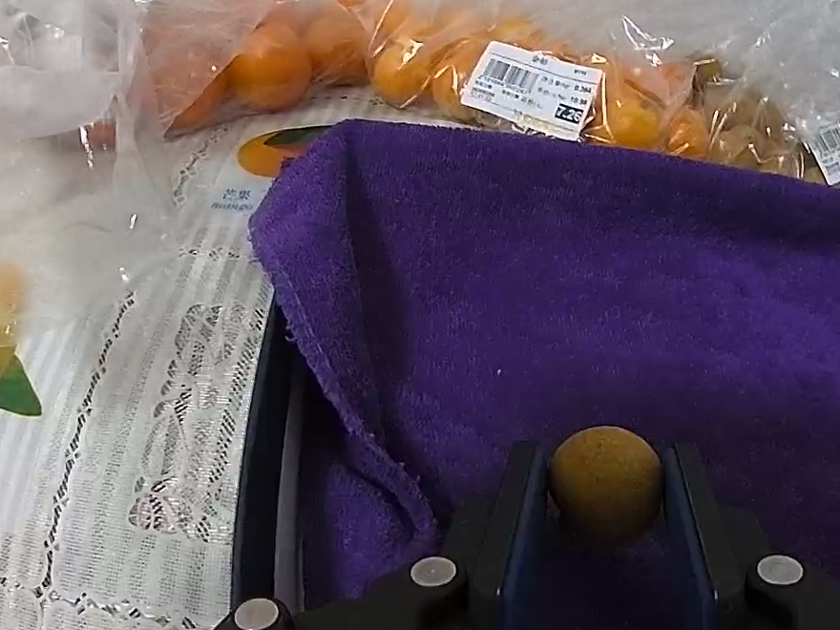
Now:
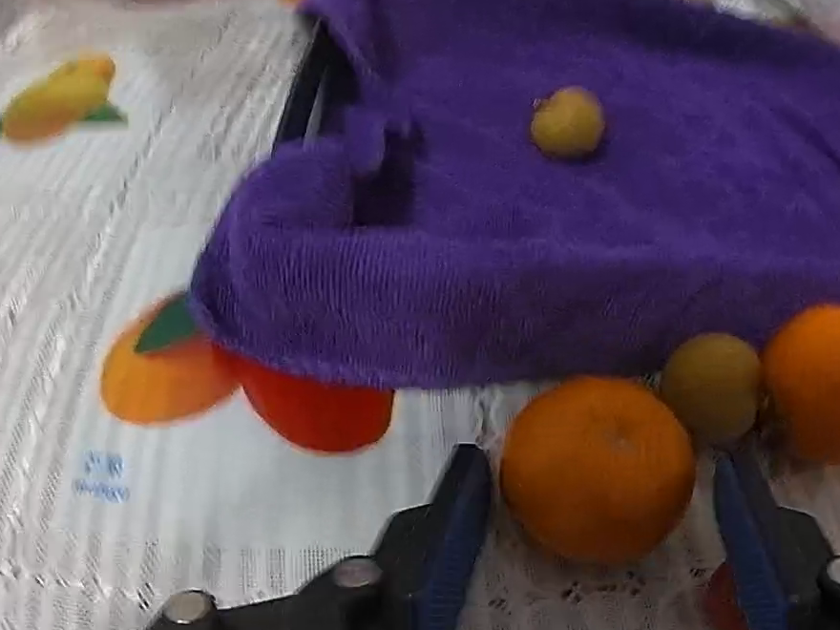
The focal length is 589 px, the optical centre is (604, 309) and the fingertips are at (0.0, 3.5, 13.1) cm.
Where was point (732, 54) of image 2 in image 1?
[839, 247]
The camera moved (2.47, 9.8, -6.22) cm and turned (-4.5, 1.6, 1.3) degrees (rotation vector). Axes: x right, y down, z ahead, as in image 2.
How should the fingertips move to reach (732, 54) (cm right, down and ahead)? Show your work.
Same point in image 1: (839, 247)
Lens distortion: too large to triangulate
Estimated depth: about 31.2 cm
Right of the camera: about 7.4 cm
Down from the camera: about -14.8 cm
From the fingertips = (right, down, depth) - fingertips = (7.4, -14.8, 31.2) - (0.0, 3.5, 13.1) = (7.4, -18.3, 18.1) cm
Is that point where the fingertips would close? no
